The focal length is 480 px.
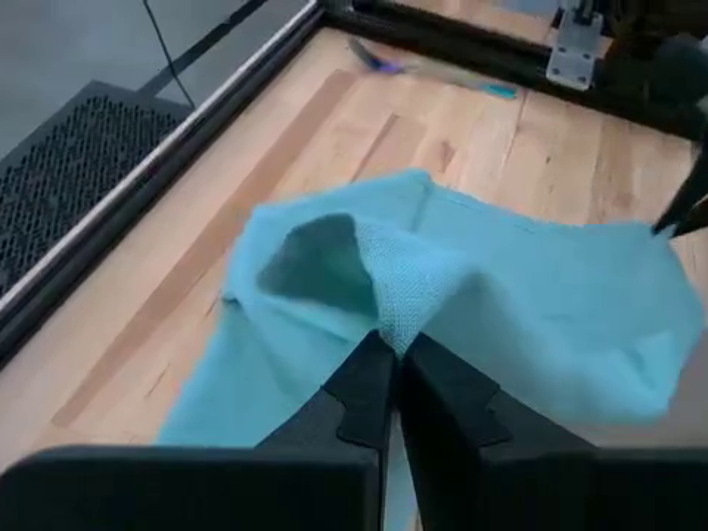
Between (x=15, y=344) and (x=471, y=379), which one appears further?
(x=15, y=344)

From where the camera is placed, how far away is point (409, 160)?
1.571ft

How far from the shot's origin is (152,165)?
420 mm

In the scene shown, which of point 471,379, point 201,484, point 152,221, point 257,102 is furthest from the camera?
point 257,102

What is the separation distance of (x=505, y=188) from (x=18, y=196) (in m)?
0.669

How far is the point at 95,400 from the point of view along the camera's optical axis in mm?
313

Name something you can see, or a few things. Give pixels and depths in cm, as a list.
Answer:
- napkin (396, 319): 10.1 cm

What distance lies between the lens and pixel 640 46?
49.5 cm

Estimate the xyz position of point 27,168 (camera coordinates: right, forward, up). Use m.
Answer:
(-0.494, 0.715, 0.146)

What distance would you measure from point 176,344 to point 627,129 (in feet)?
1.733

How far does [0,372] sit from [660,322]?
0.493 meters

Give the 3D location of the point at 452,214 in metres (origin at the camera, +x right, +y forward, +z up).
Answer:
(0.090, 0.439, 0.047)

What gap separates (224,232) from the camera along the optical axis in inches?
15.91

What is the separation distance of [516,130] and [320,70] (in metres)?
0.233

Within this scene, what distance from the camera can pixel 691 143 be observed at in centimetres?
53.7

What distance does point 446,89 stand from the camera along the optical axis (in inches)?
21.90

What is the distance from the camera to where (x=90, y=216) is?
38.3cm

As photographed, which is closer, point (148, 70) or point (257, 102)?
point (257, 102)
